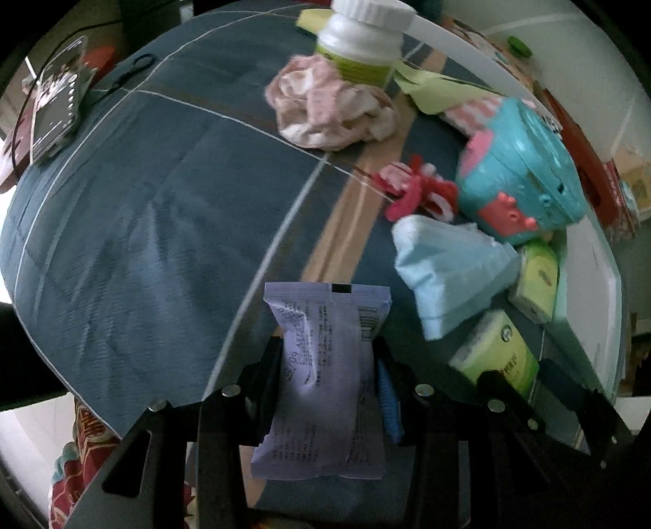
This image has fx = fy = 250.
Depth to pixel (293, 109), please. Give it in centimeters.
~13.3 centimeters
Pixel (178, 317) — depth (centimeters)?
~11.4 centimeters
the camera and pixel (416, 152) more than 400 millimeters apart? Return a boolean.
false
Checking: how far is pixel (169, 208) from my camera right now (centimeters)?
~12.0 centimeters
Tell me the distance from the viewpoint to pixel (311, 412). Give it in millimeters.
~86 millimeters
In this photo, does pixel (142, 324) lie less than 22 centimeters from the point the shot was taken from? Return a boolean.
true
